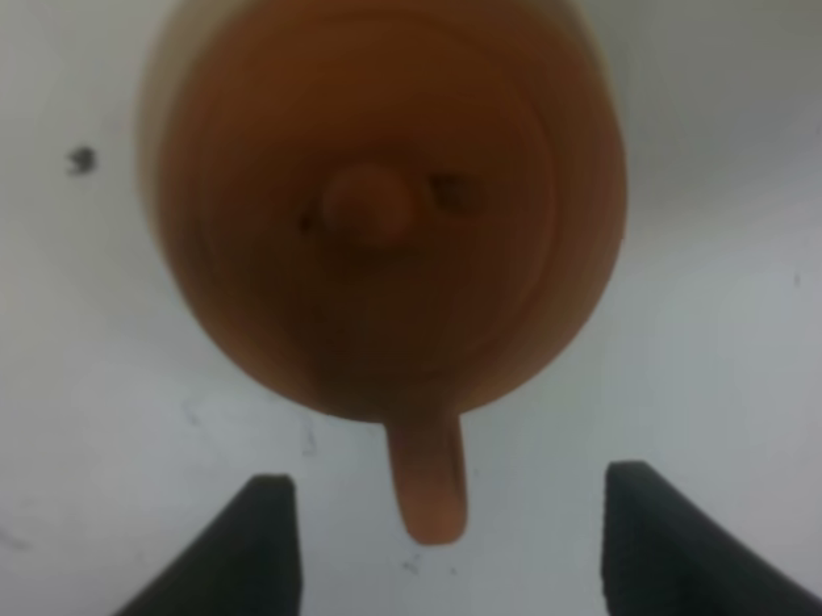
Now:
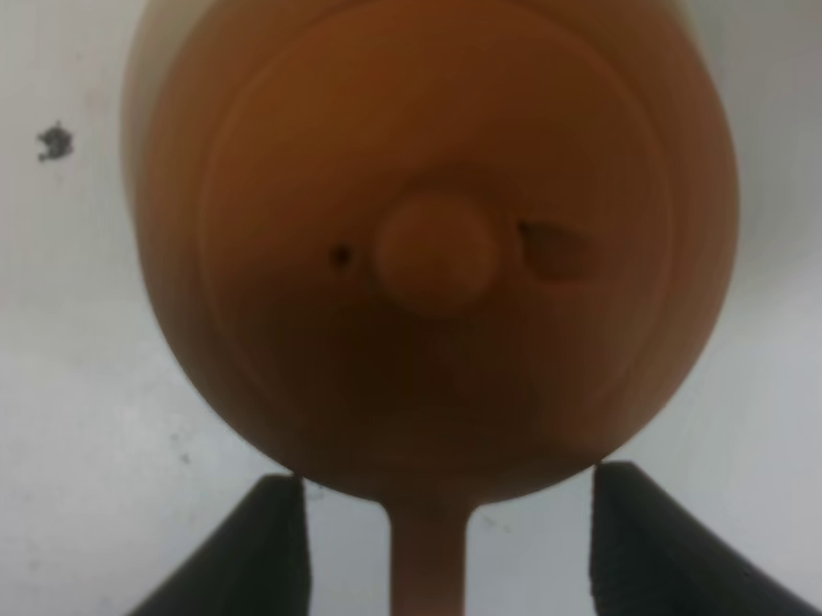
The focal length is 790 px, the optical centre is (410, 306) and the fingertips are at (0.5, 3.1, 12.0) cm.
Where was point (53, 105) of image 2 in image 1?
[77, 127]
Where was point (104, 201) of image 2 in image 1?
[124, 207]
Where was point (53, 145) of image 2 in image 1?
[80, 162]
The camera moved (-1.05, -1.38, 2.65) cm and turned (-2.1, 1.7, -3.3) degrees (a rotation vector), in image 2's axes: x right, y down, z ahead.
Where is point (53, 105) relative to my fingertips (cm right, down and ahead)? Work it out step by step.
In image 1: (77, 127)
Lens distortion: small
Without the rotation = (77, 127) rotated by (2.1, -1.7, 3.3) degrees = (58, 74)
Parallax in y = 74 − 105 = -31 px
Pixels from centre = 74 − 306 = -232 px
Depth = (focal length × move down − pixels from centre × move ahead) / parallax = (790 × (-1.38) − (-232) × 2.65) / (-31) = (-1090.2 − (-614.8)) / (-31) = -475.4 / (-31) = 15.3 cm
Right of the camera = (x − centre x) × depth / focal length = (53 − 410) × 15.3 / 790 = -6.9 cm
Down from the camera = (y − centre y) × depth / focal length = (105 − 306) × 15.3 / 790 = -3.9 cm
From the fingertips = (right, down, depth) − fingertips = (-6.9, -3.9, 15.3) − (0.5, 3.1, 12.0) = (-7.4, -7.0, 3.3) cm
Between the fingers? no
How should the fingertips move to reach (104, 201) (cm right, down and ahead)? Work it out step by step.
In image 1: (124, 207)
Lens distortion: small
Without the rotation = (124, 207) rotated by (2.1, -1.7, 3.3) degrees = (103, 159)
Parallax in y = 159 − 201 = -42 px
Pixels from centre = 159 − 306 = -147 px
Depth = (focal length × move down − pixels from centre × move ahead) / parallax = (790 × (-1.38) − (-147) × 2.65) / (-42) = (-1090.2 − (-389.55)) / (-42) = -700.65 / (-42) = 16.7 cm
Right of the camera = (x − centre x) × depth / focal length = (104 − 410) × 16.7 / 790 = -6.5 cm
Down from the camera = (y − centre y) × depth / focal length = (201 − 306) × 16.7 / 790 = -2.2 cm
From the fingertips = (right, down, depth) − fingertips = (-6.5, -2.2, 16.7) − (0.5, 3.1, 12.0) = (-7.0, -5.3, 4.7) cm
Between the fingers? no
